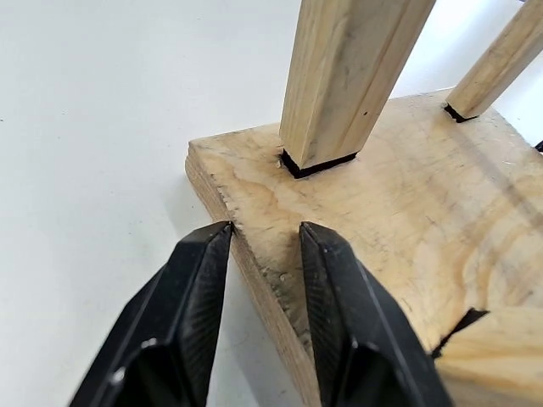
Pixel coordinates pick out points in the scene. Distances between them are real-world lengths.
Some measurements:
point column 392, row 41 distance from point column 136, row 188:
0.112 m.
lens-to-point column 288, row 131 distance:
0.109 m.
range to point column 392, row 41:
0.084 m.
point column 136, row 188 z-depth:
0.113 m.
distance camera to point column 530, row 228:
0.139 m.
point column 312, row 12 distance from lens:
0.075 m.
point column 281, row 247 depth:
0.098 m.
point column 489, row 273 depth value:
0.115 m.
